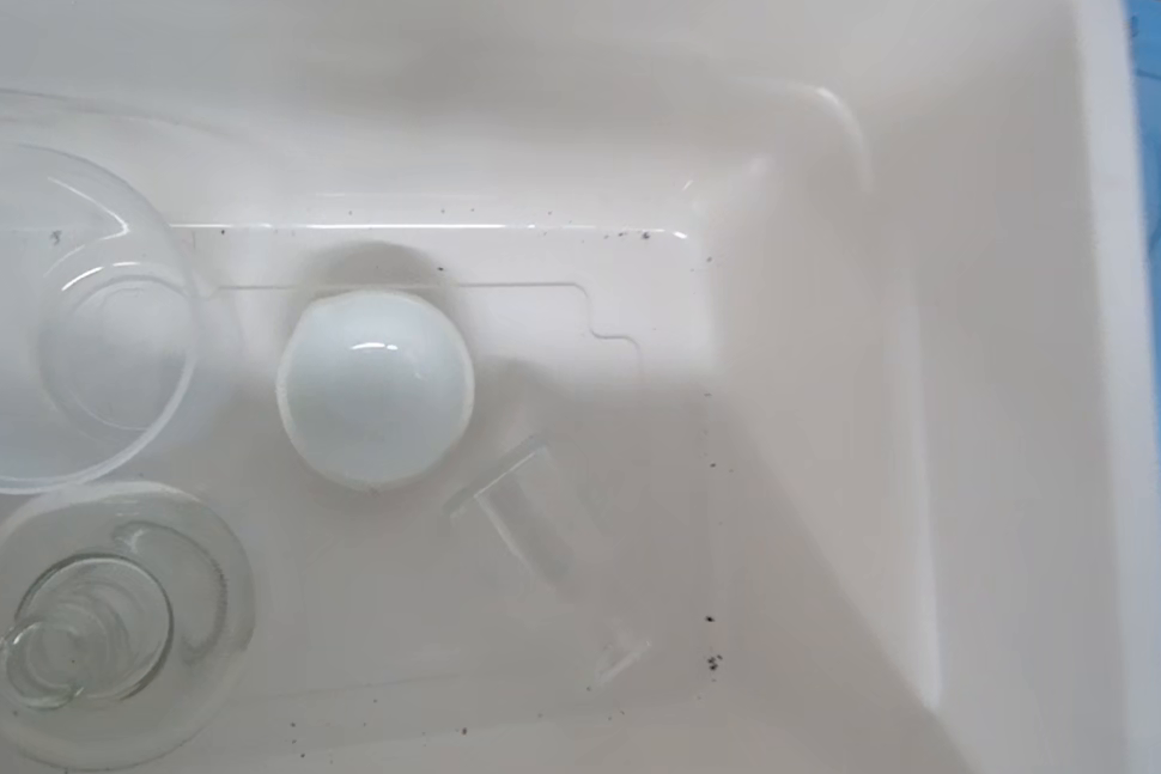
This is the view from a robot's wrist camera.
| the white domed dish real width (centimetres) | 7.0 |
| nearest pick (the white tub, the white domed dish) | white tub |
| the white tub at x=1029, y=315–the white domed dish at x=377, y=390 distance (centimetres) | 21.0 |
